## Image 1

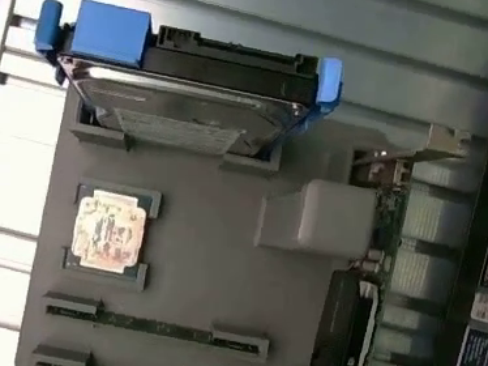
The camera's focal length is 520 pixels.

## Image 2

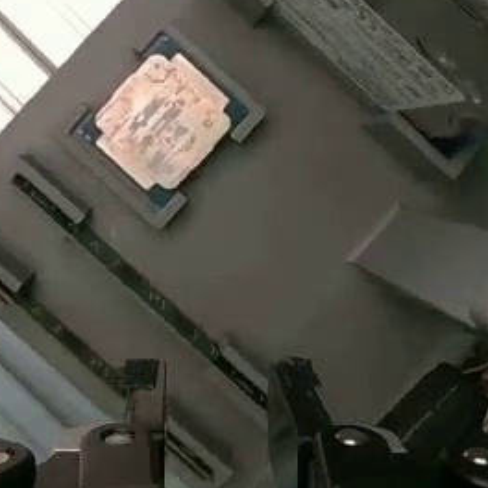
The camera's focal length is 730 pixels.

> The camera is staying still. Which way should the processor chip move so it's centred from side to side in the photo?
Right.
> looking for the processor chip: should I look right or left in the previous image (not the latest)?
Left.
